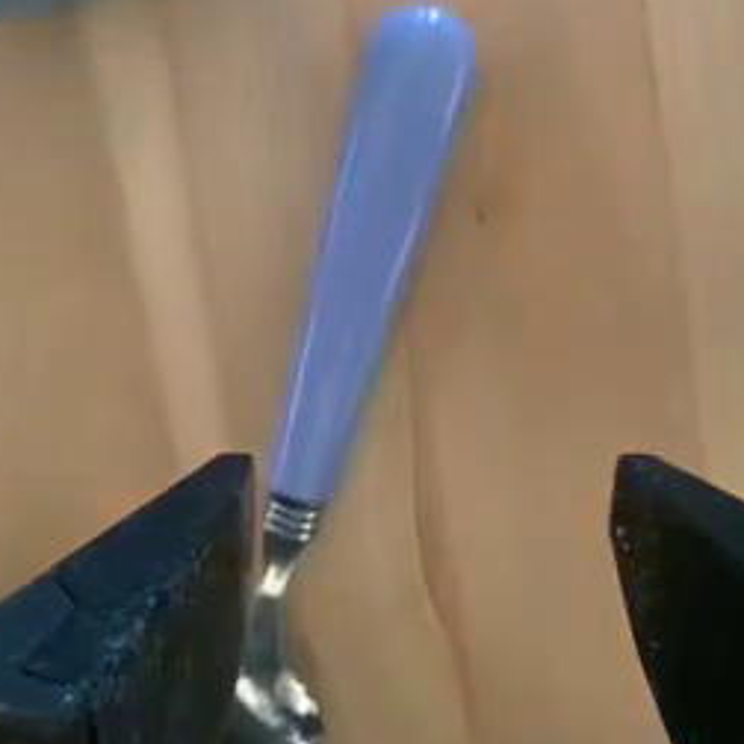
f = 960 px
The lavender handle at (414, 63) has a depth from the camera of 16.0 centimetres.
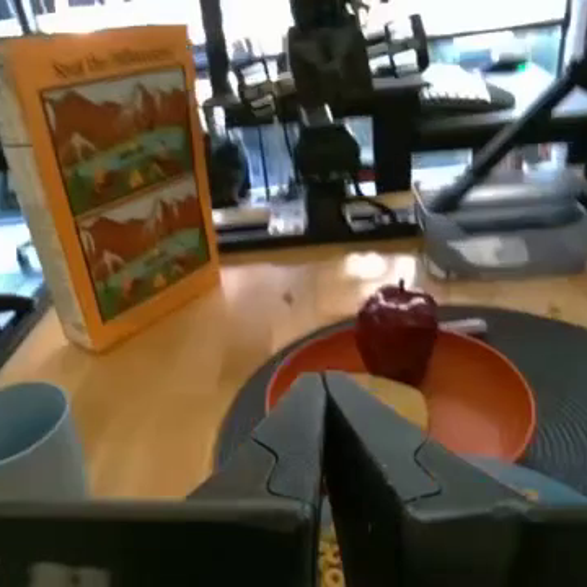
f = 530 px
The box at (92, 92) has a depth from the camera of 47.9 centimetres.
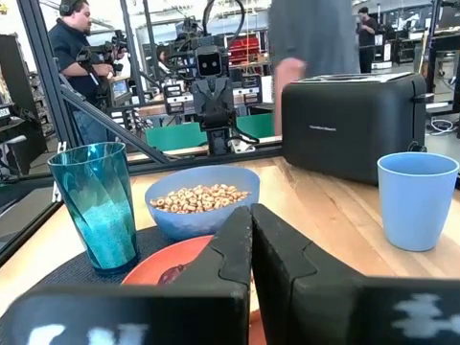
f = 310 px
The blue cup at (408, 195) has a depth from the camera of 33.7 centimetres.
